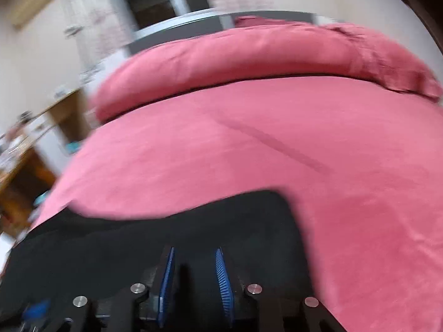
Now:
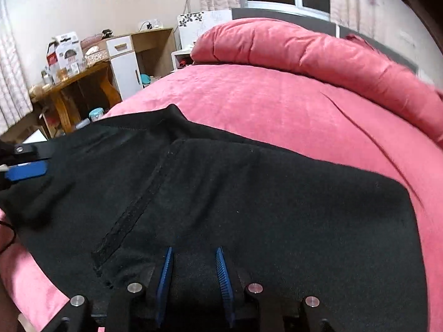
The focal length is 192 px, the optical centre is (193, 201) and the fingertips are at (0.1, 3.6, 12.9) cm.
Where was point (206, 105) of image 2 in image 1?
[102, 181]
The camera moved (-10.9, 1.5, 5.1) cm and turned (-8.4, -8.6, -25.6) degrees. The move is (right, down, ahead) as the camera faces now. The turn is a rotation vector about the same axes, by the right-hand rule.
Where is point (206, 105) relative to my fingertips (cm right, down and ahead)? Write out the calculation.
Same point in image 1: (102, 181)
Lens distortion: too large to triangulate
Depth ≈ 29.7 cm
Right of the camera ≈ 2.3 cm
Down from the camera ≈ -16.3 cm
Offset = (right, down, depth) - fingertips = (2.3, -16.3, 29.7) - (0.1, 3.6, 12.9) = (2.2, -19.9, 16.8) cm
If I closed now, would that point be between the fingertips? no
